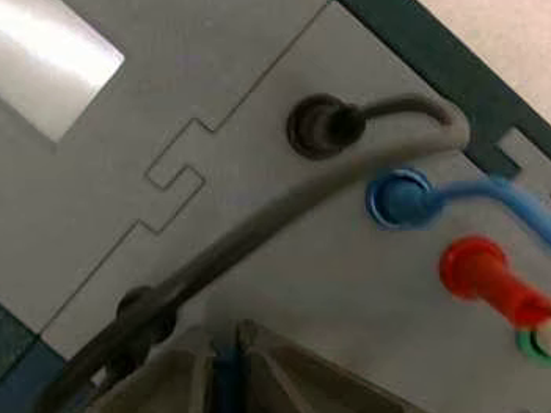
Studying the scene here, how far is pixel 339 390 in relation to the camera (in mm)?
102

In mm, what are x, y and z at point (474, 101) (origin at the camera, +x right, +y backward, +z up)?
(41, -147, 22)

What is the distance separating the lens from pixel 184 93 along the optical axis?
144 millimetres

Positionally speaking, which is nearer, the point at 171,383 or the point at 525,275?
the point at 171,383

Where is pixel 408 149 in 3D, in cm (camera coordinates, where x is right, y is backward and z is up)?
(2.8, -14.7, 1.2)

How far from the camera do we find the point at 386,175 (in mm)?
148

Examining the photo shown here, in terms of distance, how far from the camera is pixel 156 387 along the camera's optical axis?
0.325 ft

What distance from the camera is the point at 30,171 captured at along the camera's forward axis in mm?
144

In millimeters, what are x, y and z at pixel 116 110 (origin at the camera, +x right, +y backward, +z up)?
(-35, -143, 21)

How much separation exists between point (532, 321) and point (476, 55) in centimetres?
5.5

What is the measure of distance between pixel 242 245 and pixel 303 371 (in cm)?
4.3

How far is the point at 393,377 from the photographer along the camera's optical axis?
0.513 feet

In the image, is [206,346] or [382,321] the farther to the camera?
[382,321]

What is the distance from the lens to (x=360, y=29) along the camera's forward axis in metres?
0.144

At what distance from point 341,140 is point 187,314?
51 mm

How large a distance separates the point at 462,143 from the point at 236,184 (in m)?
0.048

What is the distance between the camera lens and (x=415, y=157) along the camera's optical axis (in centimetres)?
14.7

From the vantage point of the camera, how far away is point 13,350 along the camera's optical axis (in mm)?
151

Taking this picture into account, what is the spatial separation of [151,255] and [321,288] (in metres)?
0.039

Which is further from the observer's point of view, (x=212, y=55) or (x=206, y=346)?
(x=212, y=55)

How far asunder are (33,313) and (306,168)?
0.071 m
